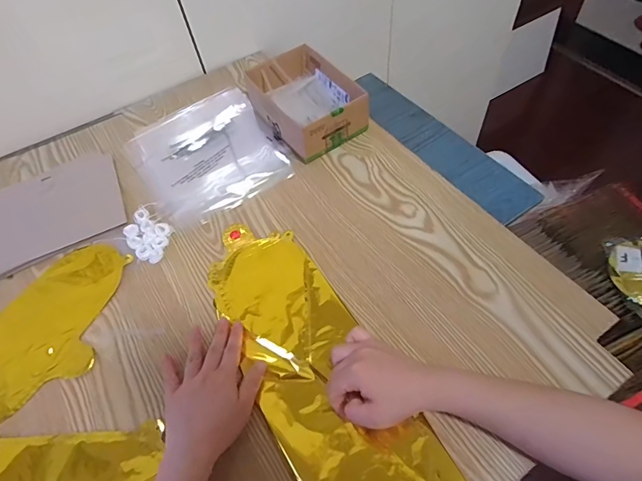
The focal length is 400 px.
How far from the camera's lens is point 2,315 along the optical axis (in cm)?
50.9

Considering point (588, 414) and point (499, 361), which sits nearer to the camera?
point (588, 414)

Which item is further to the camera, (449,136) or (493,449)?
(449,136)

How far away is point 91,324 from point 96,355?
46mm

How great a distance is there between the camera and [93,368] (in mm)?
460

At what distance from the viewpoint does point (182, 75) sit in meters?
0.777

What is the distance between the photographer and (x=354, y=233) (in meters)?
0.539

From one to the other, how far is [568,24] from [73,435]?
270.3 centimetres

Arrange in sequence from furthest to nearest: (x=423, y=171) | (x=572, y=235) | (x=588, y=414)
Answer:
(x=572, y=235) → (x=423, y=171) → (x=588, y=414)

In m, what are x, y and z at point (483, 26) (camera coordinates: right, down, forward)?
(0.527, -0.694, 1.282)

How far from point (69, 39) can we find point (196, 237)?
1.383 feet

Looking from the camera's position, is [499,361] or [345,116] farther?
[345,116]

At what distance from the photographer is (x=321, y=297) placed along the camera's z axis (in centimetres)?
48.3

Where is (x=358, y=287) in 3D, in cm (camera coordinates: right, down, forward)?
(4.7, 5.9, 49.0)

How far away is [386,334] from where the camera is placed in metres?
0.453

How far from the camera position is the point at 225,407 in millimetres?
394

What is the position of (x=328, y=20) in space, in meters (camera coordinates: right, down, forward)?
(0.017, -0.509, 0.911)

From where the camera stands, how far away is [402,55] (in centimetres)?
140.5

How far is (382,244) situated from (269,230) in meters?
0.157

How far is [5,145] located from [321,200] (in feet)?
1.896

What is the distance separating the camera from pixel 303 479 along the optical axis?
14.73 inches

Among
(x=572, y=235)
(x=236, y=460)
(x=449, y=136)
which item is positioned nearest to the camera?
(x=236, y=460)

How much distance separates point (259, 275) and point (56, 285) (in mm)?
276
